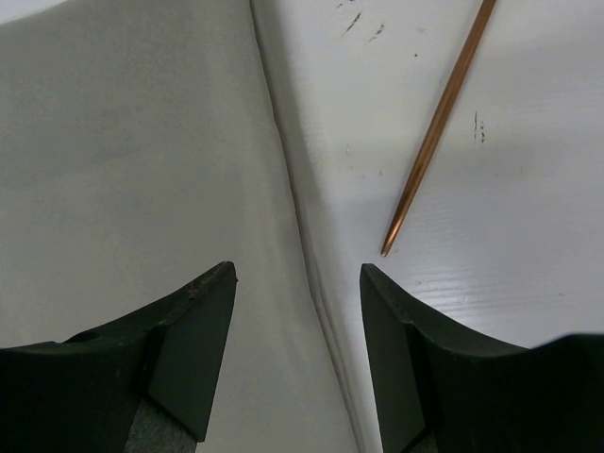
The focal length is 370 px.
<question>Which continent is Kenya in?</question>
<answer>Africa</answer>
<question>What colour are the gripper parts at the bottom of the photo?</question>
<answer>The gripper parts are black.</answer>
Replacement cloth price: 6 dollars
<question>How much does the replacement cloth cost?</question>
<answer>The replacement cloth costs 6 dollars.</answer>
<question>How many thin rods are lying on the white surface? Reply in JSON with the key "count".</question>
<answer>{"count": 1}</answer>
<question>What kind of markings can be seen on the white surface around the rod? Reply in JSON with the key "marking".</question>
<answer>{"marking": "small dark scuffs"}</answer>
<question>the depth at the spot at pixel (478, 47)? (Unit: inches) Roughly is fine. Return JSON.</question>
<answer>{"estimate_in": 7}</answer>
